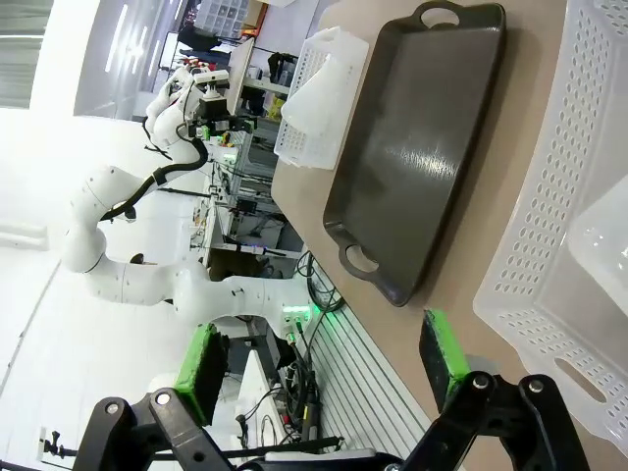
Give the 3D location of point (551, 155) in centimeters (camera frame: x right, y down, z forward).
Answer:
(17.7, -6.5, 21.8)

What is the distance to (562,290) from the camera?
0.251 meters

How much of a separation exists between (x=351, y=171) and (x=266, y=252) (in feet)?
7.364

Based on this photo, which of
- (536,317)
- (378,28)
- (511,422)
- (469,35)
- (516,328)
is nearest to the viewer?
(511,422)

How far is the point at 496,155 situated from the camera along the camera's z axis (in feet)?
1.111

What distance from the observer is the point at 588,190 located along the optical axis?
23.5cm

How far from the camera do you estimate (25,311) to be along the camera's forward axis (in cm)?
227.2

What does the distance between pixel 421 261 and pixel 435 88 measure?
0.765ft

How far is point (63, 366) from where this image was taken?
2.096 metres

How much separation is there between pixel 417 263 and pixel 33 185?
155.69 inches

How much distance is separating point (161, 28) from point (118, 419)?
537.6 cm

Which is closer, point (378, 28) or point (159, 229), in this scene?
point (378, 28)

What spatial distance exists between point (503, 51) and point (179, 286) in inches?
34.11

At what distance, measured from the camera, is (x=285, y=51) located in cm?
448.3

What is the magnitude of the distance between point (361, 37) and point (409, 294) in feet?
1.766

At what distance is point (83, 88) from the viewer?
3.138 metres

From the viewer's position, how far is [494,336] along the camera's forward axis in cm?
31.6

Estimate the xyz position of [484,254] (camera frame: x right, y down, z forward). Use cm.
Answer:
(17.7, 1.2, 34.2)

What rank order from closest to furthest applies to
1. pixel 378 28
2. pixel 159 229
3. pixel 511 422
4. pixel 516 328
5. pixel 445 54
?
pixel 511 422
pixel 516 328
pixel 445 54
pixel 378 28
pixel 159 229

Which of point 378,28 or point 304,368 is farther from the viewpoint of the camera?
point 304,368

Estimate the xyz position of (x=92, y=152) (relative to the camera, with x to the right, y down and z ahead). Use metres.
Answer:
(-2.321, -0.942, 3.128)

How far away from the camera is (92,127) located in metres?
3.070

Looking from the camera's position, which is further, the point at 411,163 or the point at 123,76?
the point at 123,76
